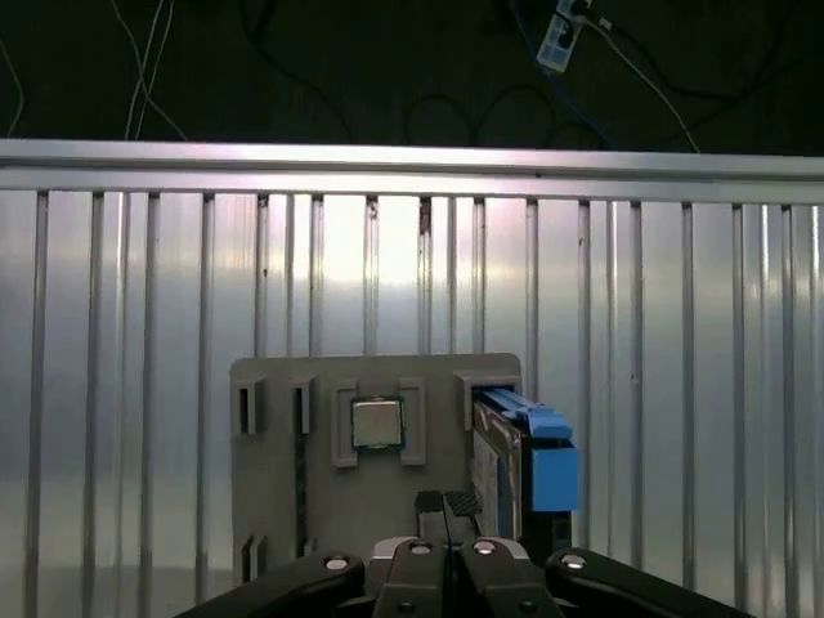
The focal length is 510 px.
I need the width of the small square silver chip at (x=376, y=417). No need to be exact.
Answer: About 3 cm, judging by the image.
From where this photo was taken, how far away is the small square silver chip at (x=376, y=417)? No need to be exact.
Answer: That's 35 cm.
